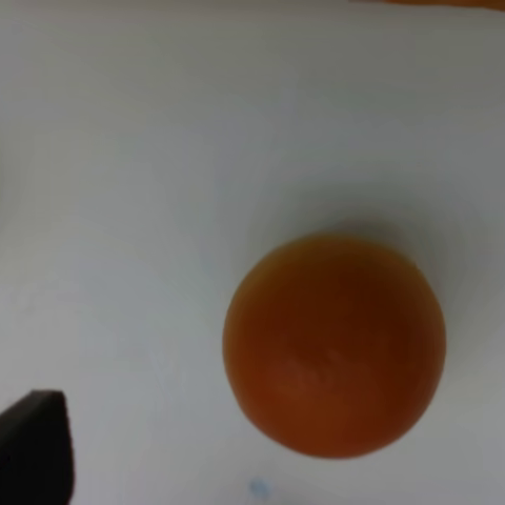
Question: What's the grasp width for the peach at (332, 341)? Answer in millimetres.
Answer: I'd say 69 mm.

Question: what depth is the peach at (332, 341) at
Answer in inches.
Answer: It's 7.0 in away.

